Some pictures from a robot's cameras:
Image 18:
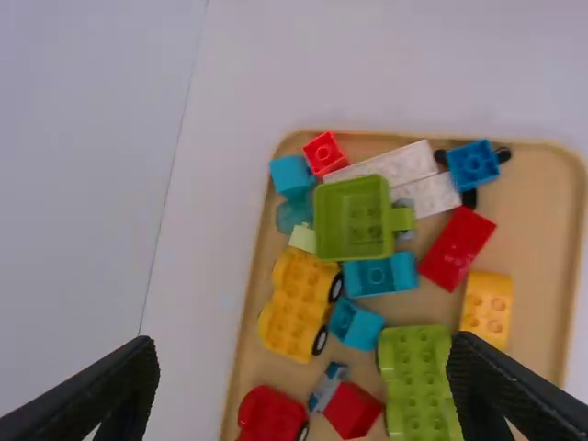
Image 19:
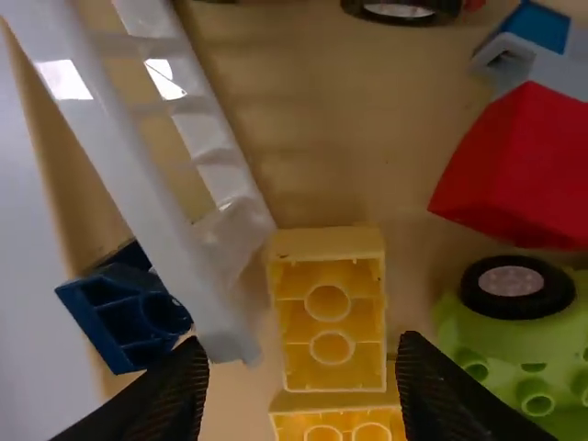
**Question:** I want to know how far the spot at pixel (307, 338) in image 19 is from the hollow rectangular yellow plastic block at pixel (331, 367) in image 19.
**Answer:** Roughly 1.4 centimetres.

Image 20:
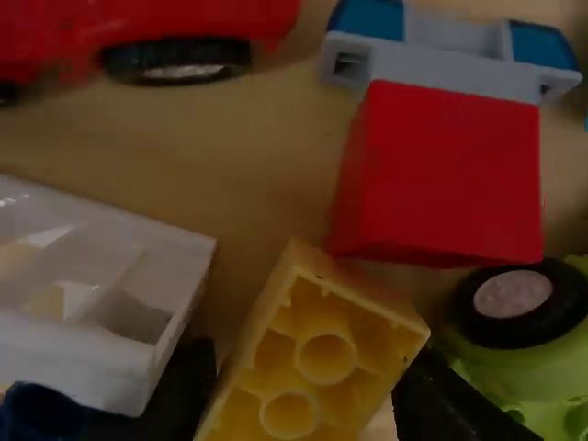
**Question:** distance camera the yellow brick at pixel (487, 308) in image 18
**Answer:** Roughly 26.9 centimetres.

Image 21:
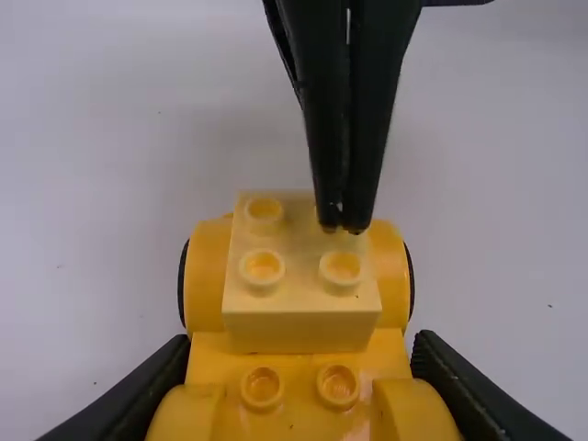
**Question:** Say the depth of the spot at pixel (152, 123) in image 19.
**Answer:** Roughly 11.5 centimetres.

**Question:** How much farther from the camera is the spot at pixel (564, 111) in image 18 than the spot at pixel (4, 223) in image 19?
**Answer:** 15.6 centimetres.

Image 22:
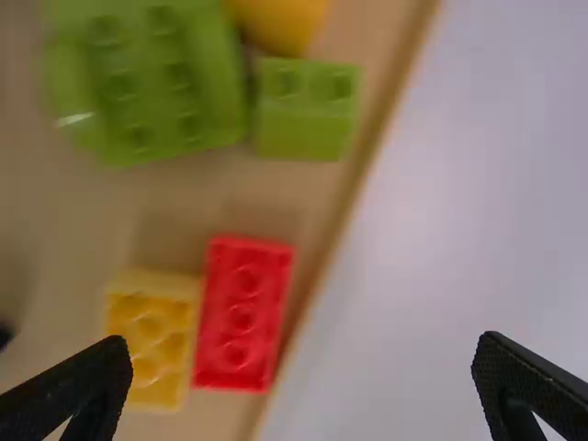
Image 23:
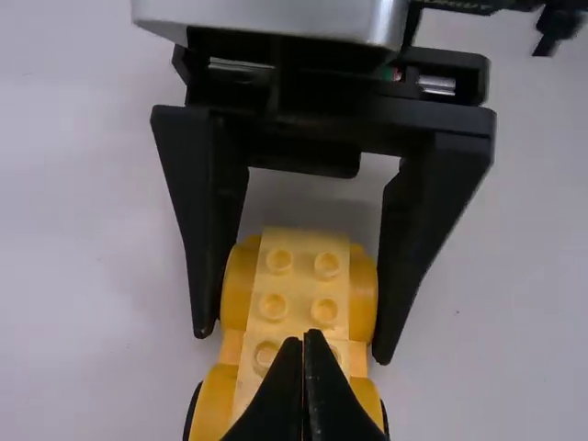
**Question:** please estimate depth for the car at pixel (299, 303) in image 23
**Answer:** Roughly 11.5 centimetres.

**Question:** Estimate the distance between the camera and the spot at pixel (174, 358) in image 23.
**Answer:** Roughly 14.0 centimetres.

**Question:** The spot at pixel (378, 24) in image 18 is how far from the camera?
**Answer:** Roughly 36.2 centimetres.

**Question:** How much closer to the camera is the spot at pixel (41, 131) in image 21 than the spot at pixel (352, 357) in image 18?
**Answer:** 15.6 centimetres.

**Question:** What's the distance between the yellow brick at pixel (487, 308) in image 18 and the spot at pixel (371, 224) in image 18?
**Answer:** Roughly 10.7 centimetres.

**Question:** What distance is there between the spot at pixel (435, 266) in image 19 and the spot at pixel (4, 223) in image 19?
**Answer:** Roughly 16.0 centimetres.

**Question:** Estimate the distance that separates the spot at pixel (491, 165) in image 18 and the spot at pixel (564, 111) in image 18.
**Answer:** Roughly 8.2 centimetres.

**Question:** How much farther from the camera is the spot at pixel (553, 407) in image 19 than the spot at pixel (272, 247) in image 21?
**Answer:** 3.1 centimetres.

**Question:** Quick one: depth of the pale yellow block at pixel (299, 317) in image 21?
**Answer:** Roughly 6.9 centimetres.

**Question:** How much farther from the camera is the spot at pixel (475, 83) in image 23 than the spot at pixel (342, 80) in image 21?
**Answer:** 4.7 centimetres.

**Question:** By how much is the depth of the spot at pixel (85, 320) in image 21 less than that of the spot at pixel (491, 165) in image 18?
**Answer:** 17.1 centimetres.

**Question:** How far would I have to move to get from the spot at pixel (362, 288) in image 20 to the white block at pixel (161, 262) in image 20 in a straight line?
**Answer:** Roughly 4.6 centimetres.

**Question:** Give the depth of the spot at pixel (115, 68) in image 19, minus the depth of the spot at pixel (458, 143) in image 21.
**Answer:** -6.5 centimetres.

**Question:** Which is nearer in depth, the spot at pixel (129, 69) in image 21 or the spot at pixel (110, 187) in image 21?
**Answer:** The spot at pixel (110, 187) in image 21.

